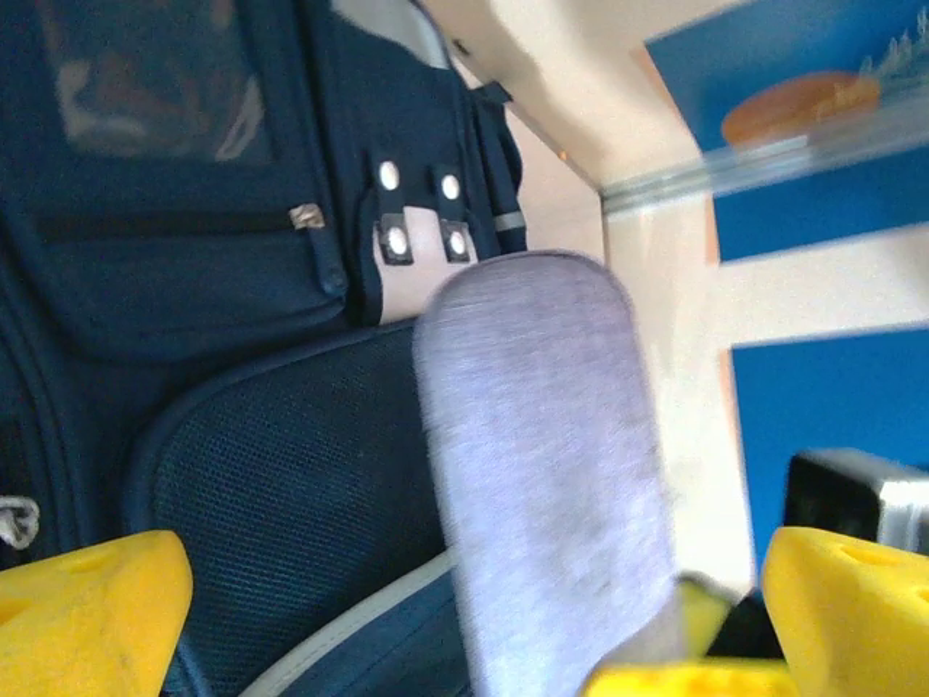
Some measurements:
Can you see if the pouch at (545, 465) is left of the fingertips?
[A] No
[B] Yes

[A]

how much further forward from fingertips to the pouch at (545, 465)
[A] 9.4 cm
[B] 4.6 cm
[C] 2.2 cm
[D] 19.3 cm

[B]

